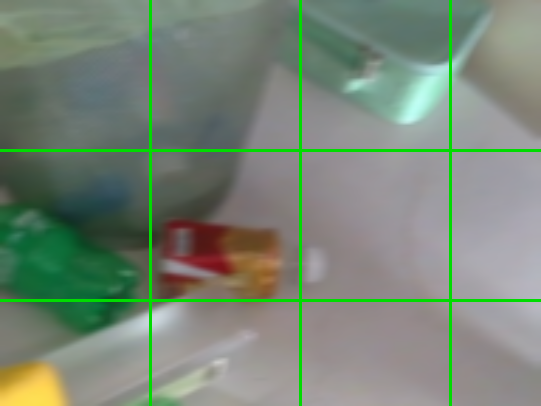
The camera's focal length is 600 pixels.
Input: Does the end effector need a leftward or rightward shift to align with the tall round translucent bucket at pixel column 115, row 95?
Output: left
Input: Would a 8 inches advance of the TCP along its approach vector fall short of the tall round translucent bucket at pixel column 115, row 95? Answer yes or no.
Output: yes
